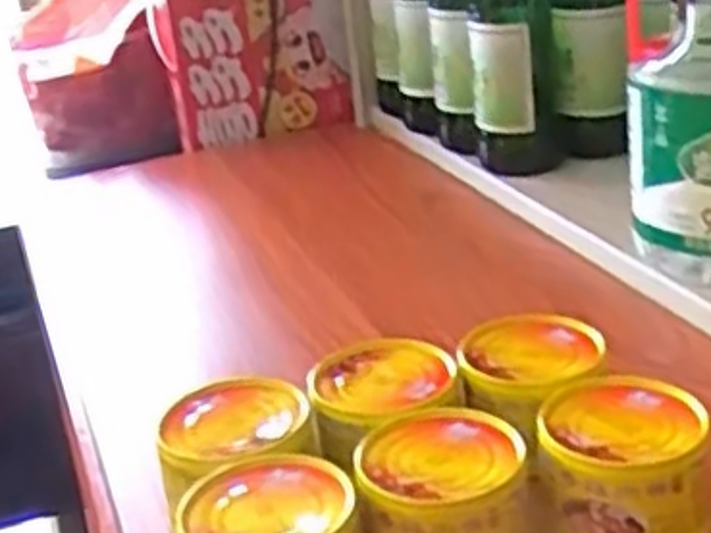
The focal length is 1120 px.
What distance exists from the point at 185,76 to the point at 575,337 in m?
0.808

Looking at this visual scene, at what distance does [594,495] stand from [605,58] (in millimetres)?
517

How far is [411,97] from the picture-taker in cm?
107.0

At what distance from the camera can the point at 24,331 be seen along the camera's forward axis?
1250 millimetres

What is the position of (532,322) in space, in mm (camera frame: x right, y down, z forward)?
(92, 29, 583)

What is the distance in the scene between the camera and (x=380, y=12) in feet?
3.697

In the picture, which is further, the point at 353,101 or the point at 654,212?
the point at 353,101

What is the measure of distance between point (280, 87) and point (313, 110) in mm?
48

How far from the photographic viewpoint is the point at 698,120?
0.638 m

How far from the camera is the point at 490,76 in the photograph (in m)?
0.897

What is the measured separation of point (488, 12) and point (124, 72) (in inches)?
23.71

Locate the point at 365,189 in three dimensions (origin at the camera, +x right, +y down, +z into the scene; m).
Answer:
(0.009, -0.072, 1.048)

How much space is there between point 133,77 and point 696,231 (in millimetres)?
872

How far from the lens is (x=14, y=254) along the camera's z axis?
123.1 cm

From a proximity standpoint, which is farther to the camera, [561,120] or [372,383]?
[561,120]

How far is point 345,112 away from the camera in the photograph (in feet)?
4.126

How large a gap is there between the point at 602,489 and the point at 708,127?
0.262 m

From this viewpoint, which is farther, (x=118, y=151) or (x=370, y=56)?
(x=118, y=151)

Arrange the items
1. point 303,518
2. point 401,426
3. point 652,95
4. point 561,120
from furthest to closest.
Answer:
point 561,120, point 652,95, point 401,426, point 303,518

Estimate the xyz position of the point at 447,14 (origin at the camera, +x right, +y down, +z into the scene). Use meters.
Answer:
(0.081, -0.220, 0.968)

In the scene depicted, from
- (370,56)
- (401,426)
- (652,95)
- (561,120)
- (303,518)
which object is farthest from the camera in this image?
(370,56)

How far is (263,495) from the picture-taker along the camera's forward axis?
0.469 m

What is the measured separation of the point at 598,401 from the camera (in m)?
0.507
